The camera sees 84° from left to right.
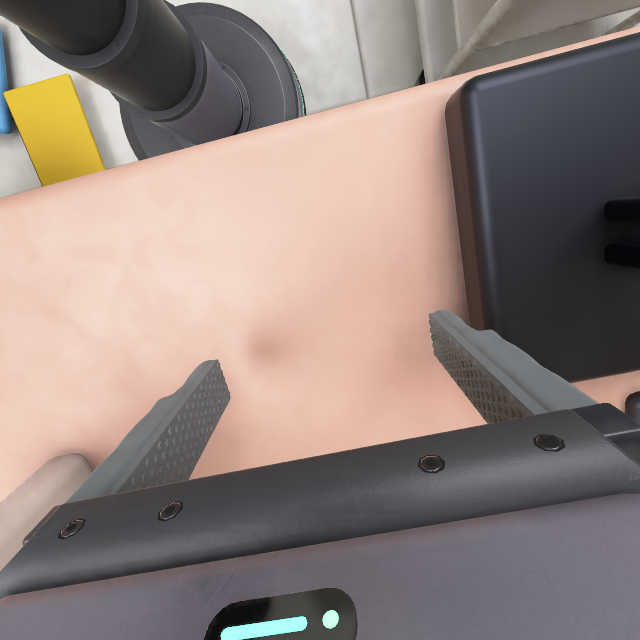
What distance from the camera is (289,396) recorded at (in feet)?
0.742

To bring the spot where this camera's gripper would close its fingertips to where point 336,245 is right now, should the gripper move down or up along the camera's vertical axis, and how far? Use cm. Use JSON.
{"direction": "up", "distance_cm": 6.2}

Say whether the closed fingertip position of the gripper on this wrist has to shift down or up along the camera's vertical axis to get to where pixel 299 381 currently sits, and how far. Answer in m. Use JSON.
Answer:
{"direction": "down", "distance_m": 0.020}

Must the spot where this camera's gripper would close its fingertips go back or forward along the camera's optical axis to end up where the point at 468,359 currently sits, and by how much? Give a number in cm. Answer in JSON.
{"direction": "back", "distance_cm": 5.6}

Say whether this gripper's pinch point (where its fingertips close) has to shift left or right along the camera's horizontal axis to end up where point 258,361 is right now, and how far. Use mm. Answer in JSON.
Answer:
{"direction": "left", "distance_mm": 41}

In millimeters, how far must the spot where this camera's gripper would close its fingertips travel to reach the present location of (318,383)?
44

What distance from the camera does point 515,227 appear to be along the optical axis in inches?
6.50

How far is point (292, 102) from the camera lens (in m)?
0.788

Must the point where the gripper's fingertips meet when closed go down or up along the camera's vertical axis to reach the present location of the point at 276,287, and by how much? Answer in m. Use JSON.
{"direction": "up", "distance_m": 0.039}

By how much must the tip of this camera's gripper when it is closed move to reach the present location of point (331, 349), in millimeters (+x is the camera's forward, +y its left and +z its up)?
(32, -4, 1)

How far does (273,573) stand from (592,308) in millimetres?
195

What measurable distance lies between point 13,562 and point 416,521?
7.3 centimetres

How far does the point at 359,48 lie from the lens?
0.979 m

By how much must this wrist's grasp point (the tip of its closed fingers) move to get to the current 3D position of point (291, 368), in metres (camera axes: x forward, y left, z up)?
(0.036, 0.021, -0.011)

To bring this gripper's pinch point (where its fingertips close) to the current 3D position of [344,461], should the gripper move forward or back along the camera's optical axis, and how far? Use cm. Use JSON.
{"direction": "back", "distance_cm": 11.5}

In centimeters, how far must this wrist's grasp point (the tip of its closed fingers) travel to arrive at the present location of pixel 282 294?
4.8

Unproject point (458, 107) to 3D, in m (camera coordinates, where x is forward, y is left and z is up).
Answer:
(0.159, -0.063, 0.096)

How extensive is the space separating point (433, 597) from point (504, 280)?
0.160 metres

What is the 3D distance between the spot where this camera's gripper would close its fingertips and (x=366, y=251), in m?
0.065

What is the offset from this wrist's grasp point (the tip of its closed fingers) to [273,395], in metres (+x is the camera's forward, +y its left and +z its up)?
(0.042, 0.033, -0.029)
